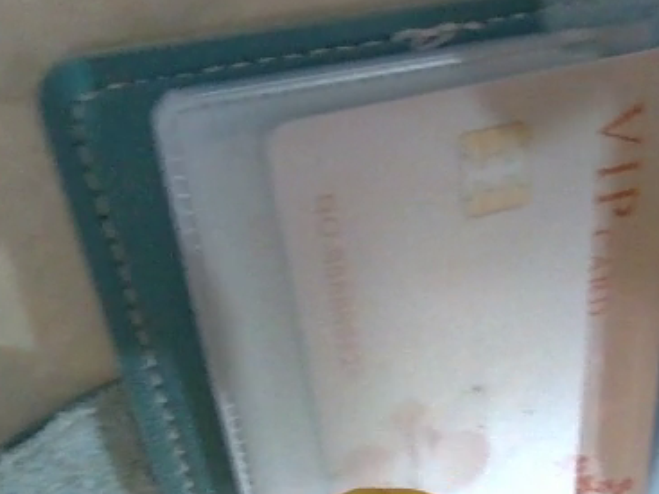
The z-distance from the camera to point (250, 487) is 0.100 m.
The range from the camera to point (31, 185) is 0.082 m.
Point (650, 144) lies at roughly 0.090 m from the camera.
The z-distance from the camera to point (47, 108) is 0.078 m.
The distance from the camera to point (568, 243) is 0.094 m.
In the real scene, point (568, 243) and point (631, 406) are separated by 0.033 m, point to point.
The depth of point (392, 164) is 0.084 m.
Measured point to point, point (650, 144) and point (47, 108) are 0.074 m apart.
